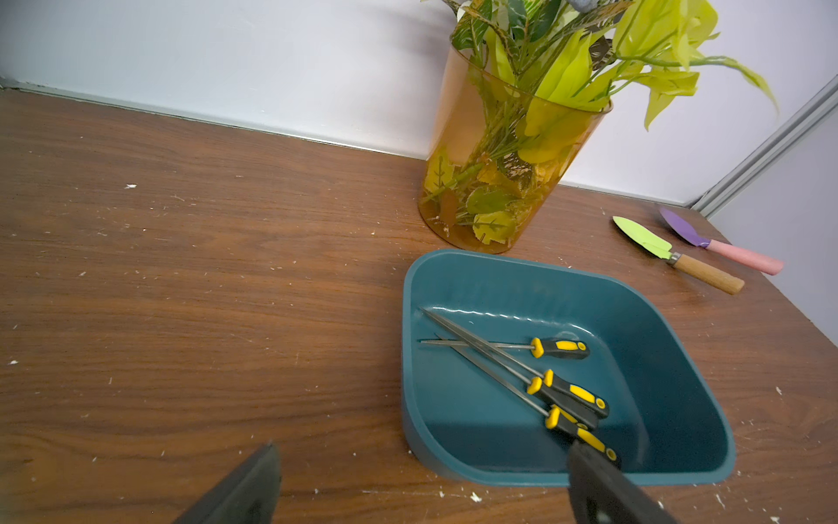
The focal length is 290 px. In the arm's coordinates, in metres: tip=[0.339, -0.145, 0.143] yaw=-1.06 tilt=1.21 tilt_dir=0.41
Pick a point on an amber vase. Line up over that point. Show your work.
Amber vase: pixel (510, 139)
Where the gripper would land: (367, 509)
Offset right in the picture ~ 0.089 m
Offset up in the picture ~ 0.254 m
Picture right, in the arm's axes = (cos(yaw), sin(yaw)) = (cos(-1.06), sin(-1.06)) = (0.489, -0.872)
Picture up, in the arm's axes = (-sin(yaw), cos(yaw)) = (0.872, 0.489)
Move = offset right * picture right + offset up * picture up = 0.089 * (0.489, -0.872) + 0.254 * (0.872, 0.489) = (0.265, 0.047) m
New position = tip + move = (0.339, -0.145) + (0.265, 0.047) = (0.604, -0.098) m
Distance to move = sqrt(0.265**2 + 0.047**2) = 0.269 m
Lined up to begin with (within 0.02 m)? 0.269 >= 0.02, so no
